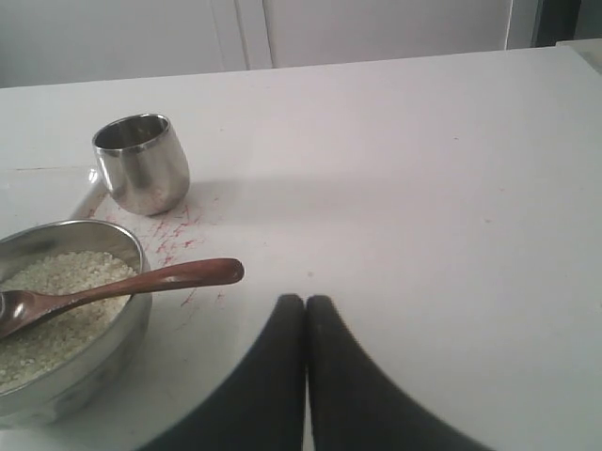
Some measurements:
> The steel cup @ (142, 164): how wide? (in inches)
Roughly 3.0 in.
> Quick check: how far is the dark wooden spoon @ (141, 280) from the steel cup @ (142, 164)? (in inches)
Looks like 6.6 in.
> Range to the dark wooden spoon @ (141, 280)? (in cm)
26.6 cm or so.
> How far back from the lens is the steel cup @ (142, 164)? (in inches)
16.0 in.
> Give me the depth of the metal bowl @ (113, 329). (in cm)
About 25.2 cm from the camera.
